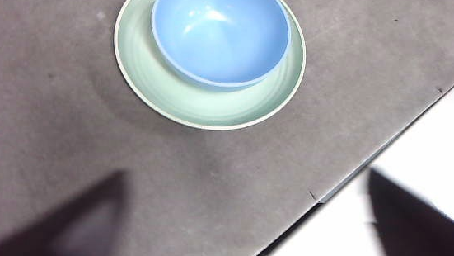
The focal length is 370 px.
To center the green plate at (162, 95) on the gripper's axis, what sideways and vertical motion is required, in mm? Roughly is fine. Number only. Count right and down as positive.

-85, 67

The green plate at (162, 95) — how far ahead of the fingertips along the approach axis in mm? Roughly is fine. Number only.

242

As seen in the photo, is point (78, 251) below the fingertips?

yes

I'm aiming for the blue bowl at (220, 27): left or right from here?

left

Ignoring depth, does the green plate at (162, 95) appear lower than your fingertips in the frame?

no

